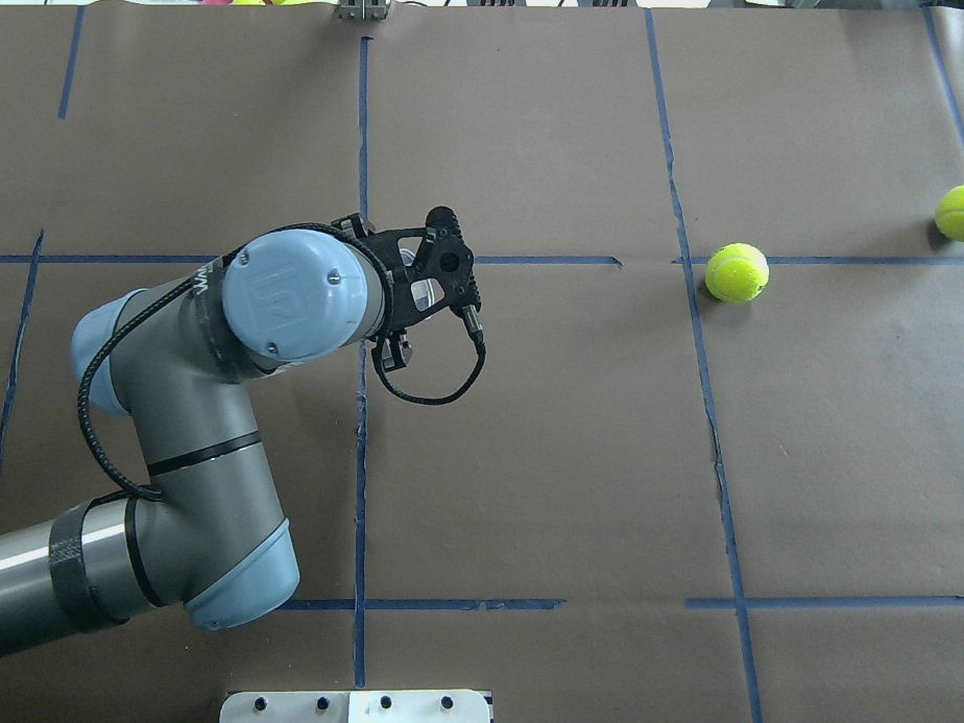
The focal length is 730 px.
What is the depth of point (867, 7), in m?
1.049
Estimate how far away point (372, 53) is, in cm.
101.6
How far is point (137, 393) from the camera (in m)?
0.461
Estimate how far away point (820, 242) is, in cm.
91.1
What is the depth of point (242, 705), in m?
0.710
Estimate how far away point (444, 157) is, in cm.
95.2
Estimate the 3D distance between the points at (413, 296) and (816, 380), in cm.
57.2
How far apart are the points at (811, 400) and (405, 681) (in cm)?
55.3
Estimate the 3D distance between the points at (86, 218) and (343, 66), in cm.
39.8
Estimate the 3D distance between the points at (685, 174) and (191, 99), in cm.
65.8
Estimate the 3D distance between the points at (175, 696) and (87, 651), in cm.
10.2
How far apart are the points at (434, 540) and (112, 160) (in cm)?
62.5
